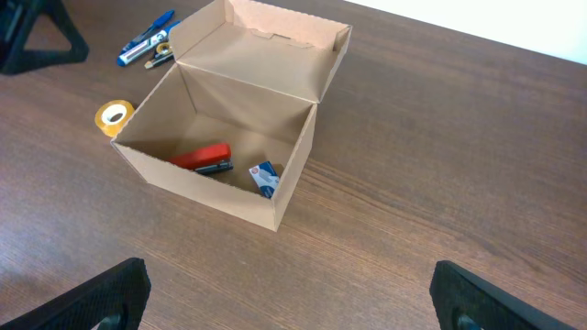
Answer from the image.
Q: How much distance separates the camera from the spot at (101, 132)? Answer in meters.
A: Depth: 0.446 meters.
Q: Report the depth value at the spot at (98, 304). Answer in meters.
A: The depth is 0.071 meters.
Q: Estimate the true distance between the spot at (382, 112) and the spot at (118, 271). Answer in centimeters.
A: Estimated: 45.0 centimeters.
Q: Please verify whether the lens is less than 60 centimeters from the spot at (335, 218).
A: yes
